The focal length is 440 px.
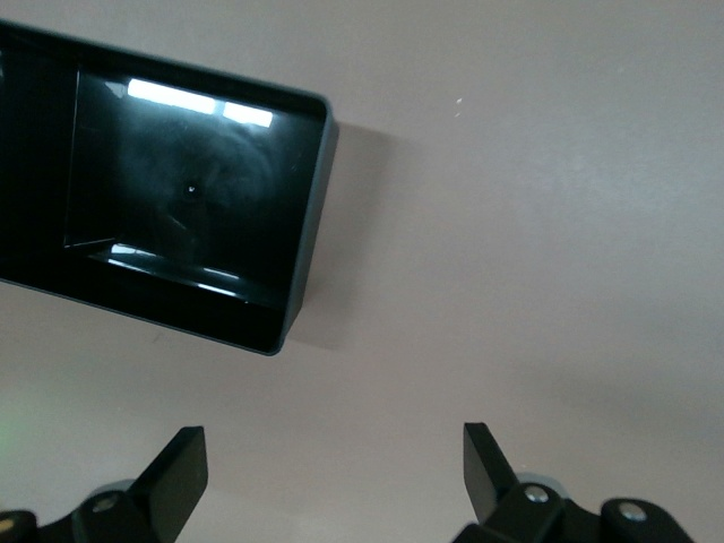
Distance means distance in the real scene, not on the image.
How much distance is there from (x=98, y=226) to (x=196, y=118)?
0.180 metres

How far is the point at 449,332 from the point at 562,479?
8.98 inches

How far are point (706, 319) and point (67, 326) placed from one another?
749 millimetres

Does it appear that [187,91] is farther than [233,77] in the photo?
Yes

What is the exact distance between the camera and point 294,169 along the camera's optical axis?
47.8 centimetres

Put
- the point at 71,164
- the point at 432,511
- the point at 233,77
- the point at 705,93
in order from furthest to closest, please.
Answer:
1. the point at 432,511
2. the point at 71,164
3. the point at 705,93
4. the point at 233,77

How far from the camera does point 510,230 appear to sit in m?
0.465

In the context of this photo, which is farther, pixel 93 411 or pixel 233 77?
pixel 93 411

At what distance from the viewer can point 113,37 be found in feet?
1.550

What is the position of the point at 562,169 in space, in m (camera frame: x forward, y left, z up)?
(0.446, -0.203, 0.107)

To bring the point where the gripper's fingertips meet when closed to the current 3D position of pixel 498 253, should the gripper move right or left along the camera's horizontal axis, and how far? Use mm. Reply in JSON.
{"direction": "right", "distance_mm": 155}

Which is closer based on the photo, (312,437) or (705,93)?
(705,93)

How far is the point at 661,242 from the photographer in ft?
1.474

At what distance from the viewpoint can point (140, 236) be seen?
517 mm

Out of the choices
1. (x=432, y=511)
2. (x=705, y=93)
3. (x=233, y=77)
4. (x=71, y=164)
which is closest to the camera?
(x=233, y=77)

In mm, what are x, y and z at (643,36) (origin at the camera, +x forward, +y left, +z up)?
(413, -265, 226)

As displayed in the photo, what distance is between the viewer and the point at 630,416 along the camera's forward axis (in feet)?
1.613

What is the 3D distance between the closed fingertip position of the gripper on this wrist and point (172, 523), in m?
0.061

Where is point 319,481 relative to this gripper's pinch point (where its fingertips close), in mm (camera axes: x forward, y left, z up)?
(395, 47, -207)

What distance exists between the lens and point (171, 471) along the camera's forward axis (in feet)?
0.401

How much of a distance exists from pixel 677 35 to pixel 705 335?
0.996 ft

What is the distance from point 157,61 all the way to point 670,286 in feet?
1.799

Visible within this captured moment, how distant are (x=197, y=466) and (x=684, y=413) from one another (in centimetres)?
54.3

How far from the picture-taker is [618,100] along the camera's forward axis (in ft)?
1.400

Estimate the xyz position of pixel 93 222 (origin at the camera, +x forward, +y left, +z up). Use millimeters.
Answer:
(520, 325, 61)

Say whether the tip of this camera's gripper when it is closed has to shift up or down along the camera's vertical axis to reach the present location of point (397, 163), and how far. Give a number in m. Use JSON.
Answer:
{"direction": "up", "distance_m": 0.176}

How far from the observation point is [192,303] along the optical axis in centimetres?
47.9
